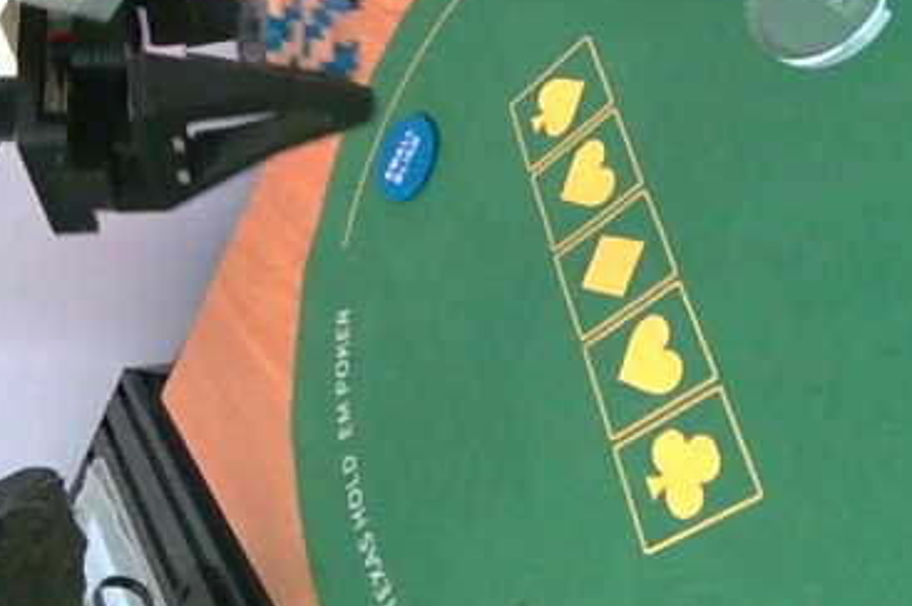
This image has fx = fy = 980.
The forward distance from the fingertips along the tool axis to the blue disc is 407 mm.
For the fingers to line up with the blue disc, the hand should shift 80 mm left.
